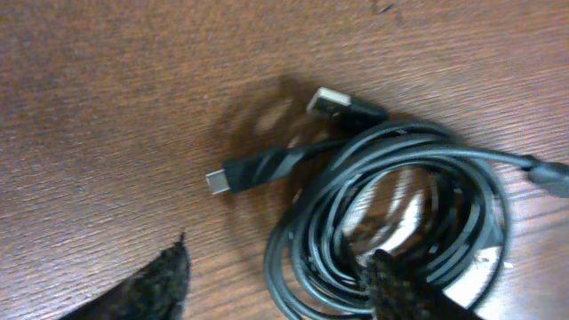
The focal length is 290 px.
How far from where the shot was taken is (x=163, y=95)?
11.0 centimetres

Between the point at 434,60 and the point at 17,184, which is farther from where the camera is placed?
the point at 434,60

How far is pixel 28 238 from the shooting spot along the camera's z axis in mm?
108

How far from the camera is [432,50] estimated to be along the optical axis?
0.423ft

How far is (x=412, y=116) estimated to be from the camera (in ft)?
0.433

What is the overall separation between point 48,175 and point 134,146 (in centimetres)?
3.2

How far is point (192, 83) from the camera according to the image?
0.365ft

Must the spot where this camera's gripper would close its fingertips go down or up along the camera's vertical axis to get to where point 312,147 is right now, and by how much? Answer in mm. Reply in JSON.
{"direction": "up", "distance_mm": 39}

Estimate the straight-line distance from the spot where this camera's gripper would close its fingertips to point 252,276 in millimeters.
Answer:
40

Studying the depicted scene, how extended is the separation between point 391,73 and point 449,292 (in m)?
0.116

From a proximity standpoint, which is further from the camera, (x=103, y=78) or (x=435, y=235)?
(x=435, y=235)

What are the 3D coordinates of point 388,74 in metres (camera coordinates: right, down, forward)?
(0.045, -0.038, 0.127)

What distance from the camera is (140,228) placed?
0.379ft

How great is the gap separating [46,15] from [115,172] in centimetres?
5.8

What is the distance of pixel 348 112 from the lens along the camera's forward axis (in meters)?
0.115

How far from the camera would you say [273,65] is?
0.382 ft

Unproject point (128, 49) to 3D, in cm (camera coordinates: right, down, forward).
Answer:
(-5.8, -4.1, 10.5)

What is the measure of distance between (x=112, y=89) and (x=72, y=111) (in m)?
0.016

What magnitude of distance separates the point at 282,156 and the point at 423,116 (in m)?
0.072

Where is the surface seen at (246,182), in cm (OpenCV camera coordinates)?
(-1.5, 0.8, 10.9)

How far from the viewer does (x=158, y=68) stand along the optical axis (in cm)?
10.8

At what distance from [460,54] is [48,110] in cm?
17.2

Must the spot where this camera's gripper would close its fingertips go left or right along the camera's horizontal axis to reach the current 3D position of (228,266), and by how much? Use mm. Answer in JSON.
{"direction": "left", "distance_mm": 24}

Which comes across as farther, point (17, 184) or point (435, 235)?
point (435, 235)

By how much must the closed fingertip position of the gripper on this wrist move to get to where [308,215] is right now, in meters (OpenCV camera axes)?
(0.010, -0.013, 0.011)
